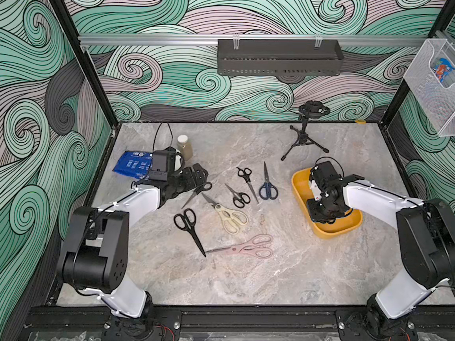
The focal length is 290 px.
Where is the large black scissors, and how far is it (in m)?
(186, 221), 0.941 m
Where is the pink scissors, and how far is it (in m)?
(254, 246), 0.885 m
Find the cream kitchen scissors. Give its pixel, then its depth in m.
(230, 219), 0.938 m
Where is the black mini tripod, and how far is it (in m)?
(312, 109), 0.887 m
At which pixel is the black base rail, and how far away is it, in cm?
(84, 321), 76.2 cm
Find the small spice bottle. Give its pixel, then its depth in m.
(185, 147), 1.048 m
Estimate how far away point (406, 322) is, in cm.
68.5
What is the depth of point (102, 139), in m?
1.195
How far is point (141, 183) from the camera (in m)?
0.695
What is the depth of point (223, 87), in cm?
115.4
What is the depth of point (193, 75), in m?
1.109
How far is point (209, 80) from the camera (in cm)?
113.3
